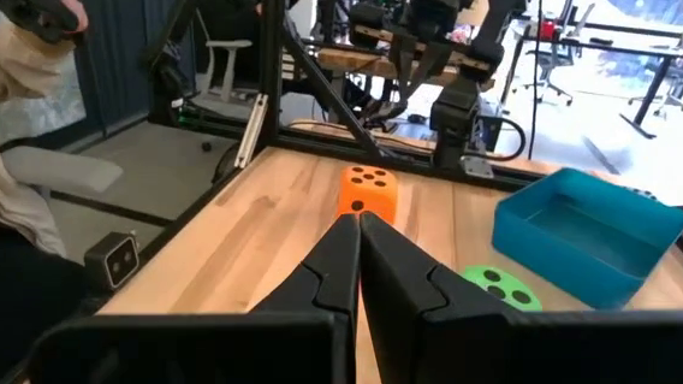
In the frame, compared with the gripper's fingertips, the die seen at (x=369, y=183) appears higher.
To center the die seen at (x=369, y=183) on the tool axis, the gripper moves 4.6 centimeters right and 15.3 centimeters down.
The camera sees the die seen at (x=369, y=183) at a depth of 53.6 centimeters.
